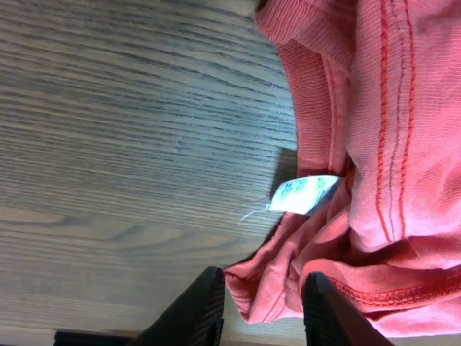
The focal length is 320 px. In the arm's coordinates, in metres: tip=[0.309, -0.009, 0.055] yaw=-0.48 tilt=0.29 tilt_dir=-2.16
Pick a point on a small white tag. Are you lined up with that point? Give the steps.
Small white tag: pixel (302, 191)
Spot straight below the gripper: (269, 149)
Offset right in the image ≈ 0.017 m
Offset up in the image ≈ -0.022 m
Image right, in the arm's axes = (cos(yaw), sin(yaw)) = (cos(-0.48), sin(-0.48)) = (0.887, -0.462)
Image up, in the arm's axes = (-sin(yaw), cos(yaw)) = (0.462, 0.887)
Move = offset right * image right + offset up * image up = 0.017 * (0.887, -0.462) + (-0.022) * (0.462, 0.887) = (0.005, -0.027) m
New position = tip + move = (0.309, -0.009) + (0.005, -0.027) = (0.314, -0.036) m
Distance to move = sqrt(0.005^2 + (-0.027)^2) = 0.027 m
Lined up (within 0.02 m)? 0.027 >= 0.02, so no
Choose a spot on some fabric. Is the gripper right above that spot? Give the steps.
Fabric: pixel (433, 77)
Spot straight below the gripper: (269, 149)
Offset right in the image ≈ 0.047 m
Offset up in the image ≈ 0.049 m
Image right, in the arm's axes = (cos(yaw), sin(yaw)) = (cos(-0.48), sin(-0.48)) = (0.887, -0.462)
Image up, in the arm's axes = (-sin(yaw), cos(yaw)) = (0.462, 0.887)
Move = offset right * image right + offset up * image up = 0.047 * (0.887, -0.462) + 0.049 * (0.462, 0.887) = (0.064, 0.022) m
New position = tip + move = (0.309, -0.009) + (0.064, 0.022) = (0.373, 0.013) m
Distance to move = sqrt(0.064^2 + 0.022^2) = 0.068 m
Lined up (within 0.02 m)? 0.068 >= 0.02, so no
